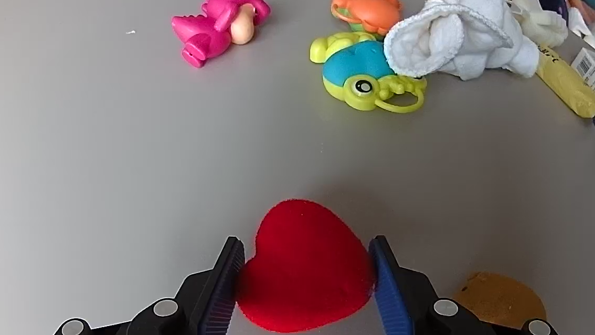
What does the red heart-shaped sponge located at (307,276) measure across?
The red heart-shaped sponge located at (307,276) has a width of 1.6 inches.
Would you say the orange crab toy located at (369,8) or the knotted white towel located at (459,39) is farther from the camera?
Of the two, the orange crab toy located at (369,8) and the knotted white towel located at (459,39), the farther is the orange crab toy.
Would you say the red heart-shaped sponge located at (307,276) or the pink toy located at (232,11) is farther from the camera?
Measured from the camera, the farther of the red heart-shaped sponge located at (307,276) and the pink toy located at (232,11) is the pink toy.
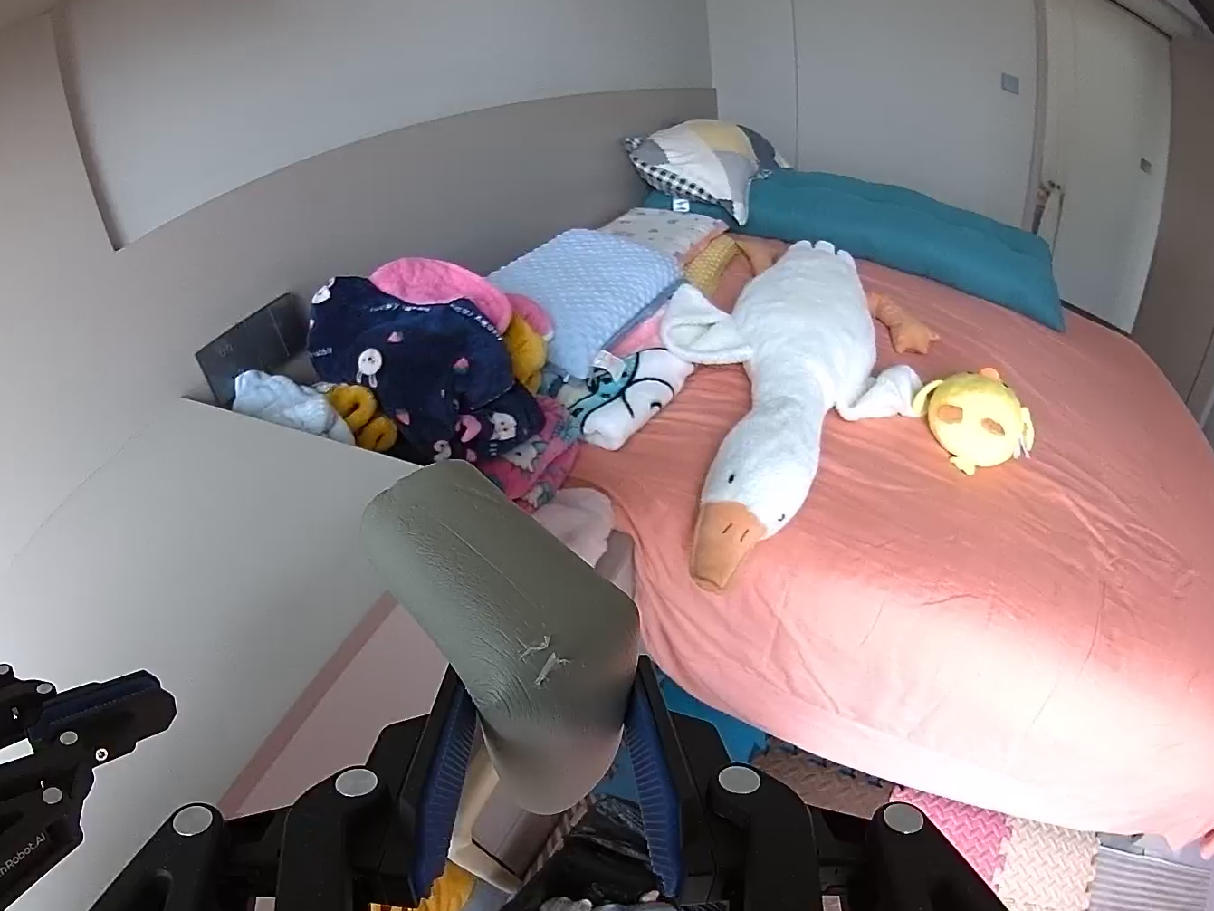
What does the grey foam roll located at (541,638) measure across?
The grey foam roll located at (541,638) has a width of 1.3 inches.
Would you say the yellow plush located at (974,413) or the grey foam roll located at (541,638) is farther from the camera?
Of the two, the yellow plush located at (974,413) and the grey foam roll located at (541,638), the farther is the yellow plush.
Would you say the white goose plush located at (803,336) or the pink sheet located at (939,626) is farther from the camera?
Measured from the camera, the farther of the white goose plush located at (803,336) and the pink sheet located at (939,626) is the white goose plush.
